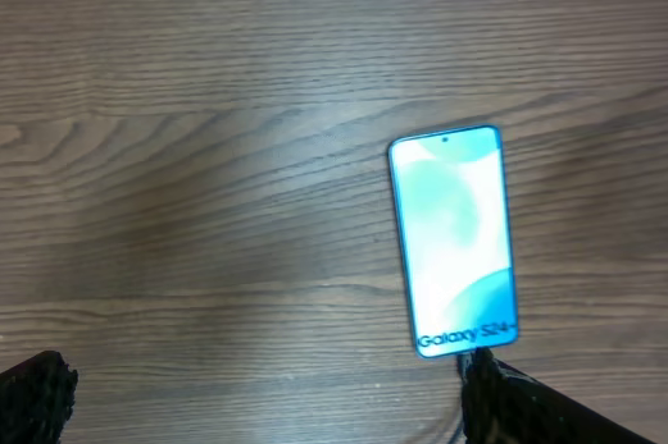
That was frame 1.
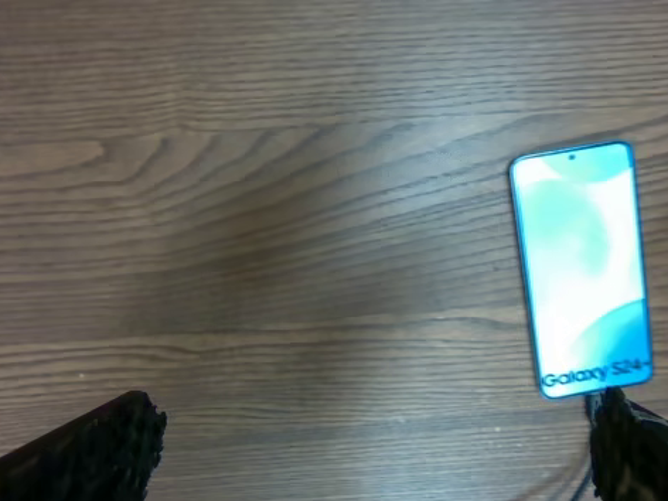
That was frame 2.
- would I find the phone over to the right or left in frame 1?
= right
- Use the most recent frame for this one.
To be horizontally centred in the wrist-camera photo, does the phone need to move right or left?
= left
